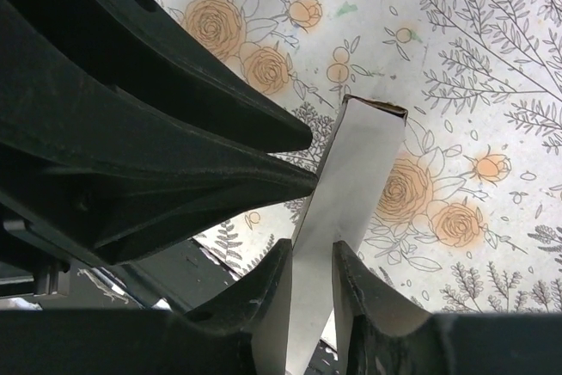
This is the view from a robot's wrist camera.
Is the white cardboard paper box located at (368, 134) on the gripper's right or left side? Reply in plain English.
Relative to the end effector, the white cardboard paper box located at (368, 134) falls on the right.
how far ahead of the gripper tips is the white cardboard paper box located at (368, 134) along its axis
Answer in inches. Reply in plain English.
Along where the gripper points, the separation between its tips and the white cardboard paper box located at (368, 134) is 1.2 in.
